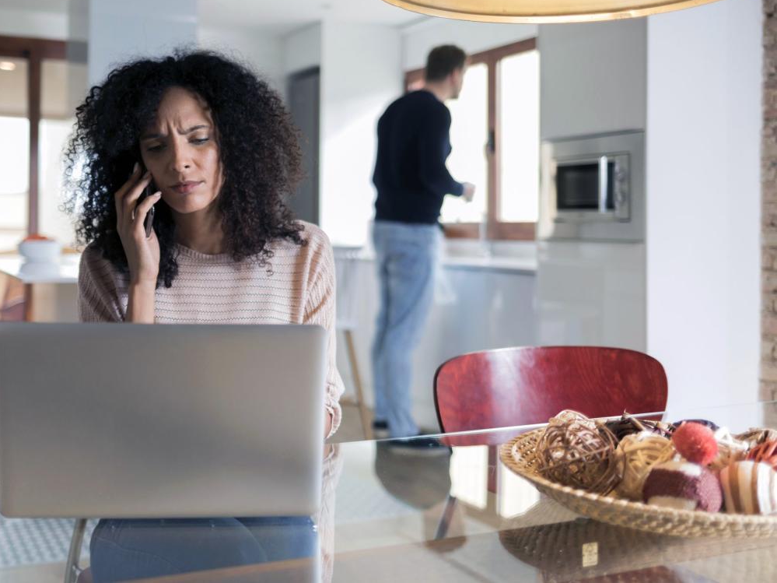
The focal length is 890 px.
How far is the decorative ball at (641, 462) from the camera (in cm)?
87.6
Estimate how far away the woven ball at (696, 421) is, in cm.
99.4
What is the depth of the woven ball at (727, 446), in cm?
88.1
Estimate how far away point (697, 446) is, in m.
0.841
